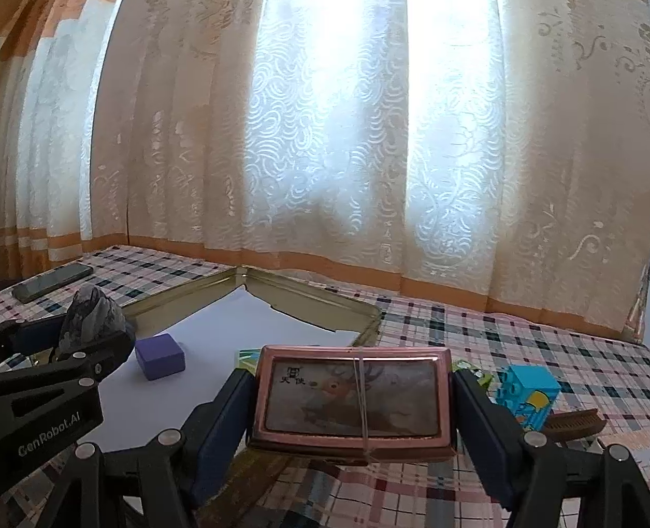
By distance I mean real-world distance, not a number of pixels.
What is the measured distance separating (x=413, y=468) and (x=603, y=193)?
482 mm

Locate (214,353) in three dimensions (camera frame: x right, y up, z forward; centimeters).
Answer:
(-10.9, -8.4, 28.7)

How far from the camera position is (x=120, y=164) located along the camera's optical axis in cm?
57.1

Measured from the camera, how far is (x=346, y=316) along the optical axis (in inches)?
13.64

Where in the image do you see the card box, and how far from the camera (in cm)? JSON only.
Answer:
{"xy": [244, 358], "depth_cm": 24.6}

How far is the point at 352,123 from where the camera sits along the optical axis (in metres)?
0.46

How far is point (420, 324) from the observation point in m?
0.41

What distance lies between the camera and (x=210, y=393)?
0.761ft

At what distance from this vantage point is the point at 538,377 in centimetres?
19.3

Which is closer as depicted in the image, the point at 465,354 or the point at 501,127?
the point at 465,354

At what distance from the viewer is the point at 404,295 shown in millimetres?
504

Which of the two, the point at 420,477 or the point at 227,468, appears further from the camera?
the point at 420,477

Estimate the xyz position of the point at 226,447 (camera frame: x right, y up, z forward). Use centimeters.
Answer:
(-3.0, -5.3, 7.9)

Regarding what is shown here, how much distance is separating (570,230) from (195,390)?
1.763 ft

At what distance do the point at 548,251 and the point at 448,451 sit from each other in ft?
1.51

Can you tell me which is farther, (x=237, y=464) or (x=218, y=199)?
(x=218, y=199)

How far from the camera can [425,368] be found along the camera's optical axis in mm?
104

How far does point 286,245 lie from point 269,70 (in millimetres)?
304

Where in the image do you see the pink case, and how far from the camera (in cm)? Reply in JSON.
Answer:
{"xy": [353, 401], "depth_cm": 10.1}
